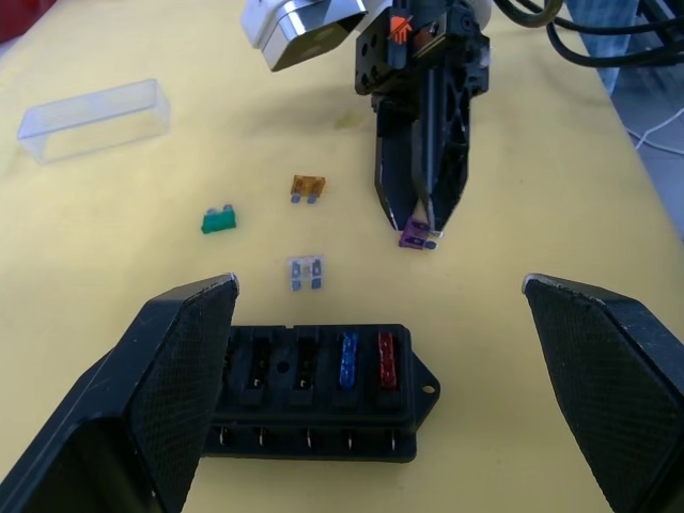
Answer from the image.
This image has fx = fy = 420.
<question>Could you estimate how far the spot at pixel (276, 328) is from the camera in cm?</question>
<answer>16.2</answer>
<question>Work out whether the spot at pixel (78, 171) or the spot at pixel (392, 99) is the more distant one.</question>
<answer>spot at pixel (78, 171)</answer>
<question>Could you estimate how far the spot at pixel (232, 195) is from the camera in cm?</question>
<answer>25.6</answer>
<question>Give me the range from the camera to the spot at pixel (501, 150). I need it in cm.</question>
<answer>24.7</answer>
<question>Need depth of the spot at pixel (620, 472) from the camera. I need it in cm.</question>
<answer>6.6</answer>
